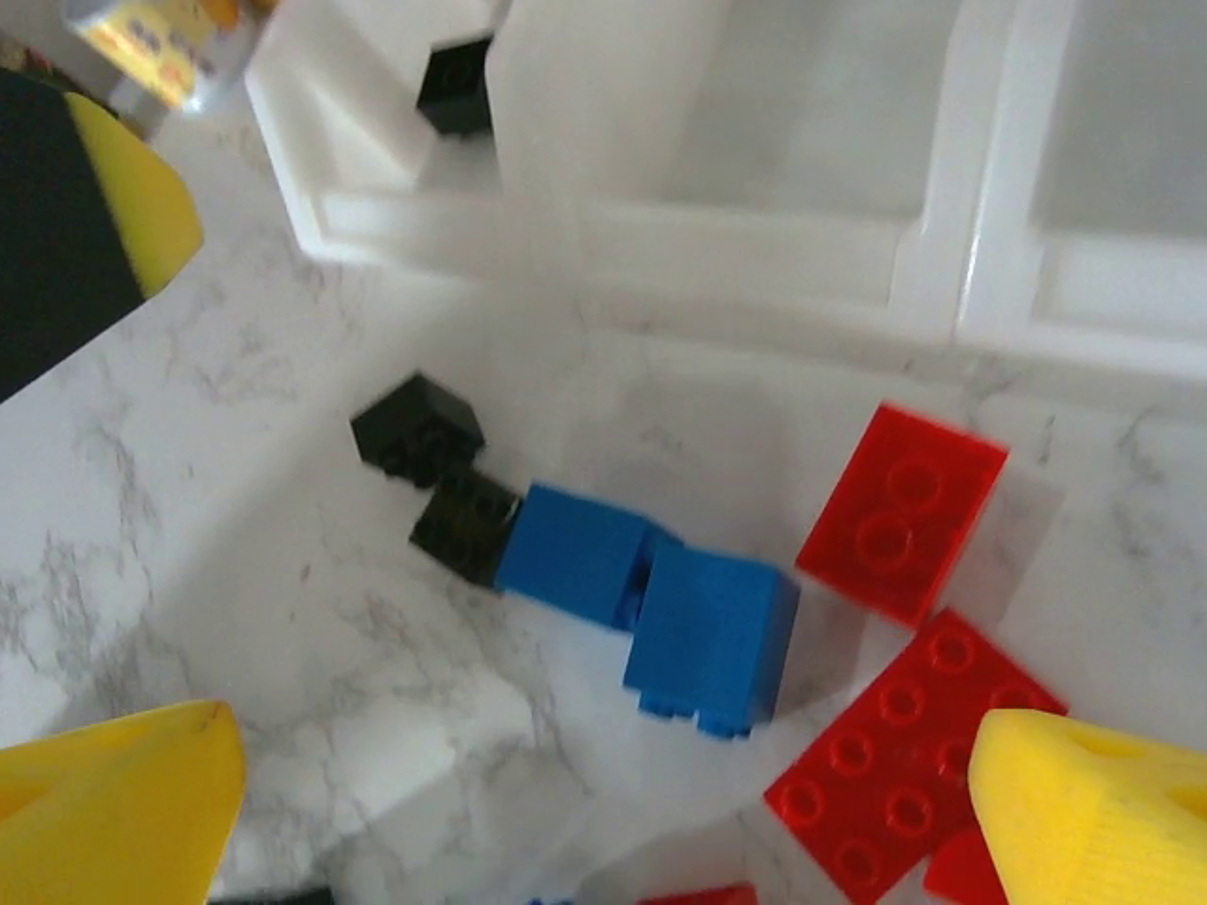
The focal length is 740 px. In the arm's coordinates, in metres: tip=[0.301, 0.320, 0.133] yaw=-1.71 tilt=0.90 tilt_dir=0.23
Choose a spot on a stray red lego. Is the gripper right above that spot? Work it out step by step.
Stray red lego: at (962, 875)
Where the gripper would land: (795, 755)
Offset right in the image ≈ 0.036 m
Offset up in the image ≈ -0.022 m
Image right, in the arm's axes = (cos(yaw), sin(yaw)) = (cos(-1.71), sin(-1.71)) = (-0.139, -0.990)
Image up, in the arm's axes = (-sin(yaw), cos(yaw)) = (0.990, -0.139)
Move = offset right × image right + offset up × image up = 0.036 × (-0.139, -0.990) + (-0.022) × (0.990, -0.139) = (-0.027, -0.033) m
Target = tip + move = (0.301, 0.320) + (-0.027, -0.033) = (0.274, 0.287) m
Length of the move = √((-0.027)² + (-0.033)²) = 0.043 m
Lined up (within 0.02 m)? 0.043 ≥ 0.02, so no
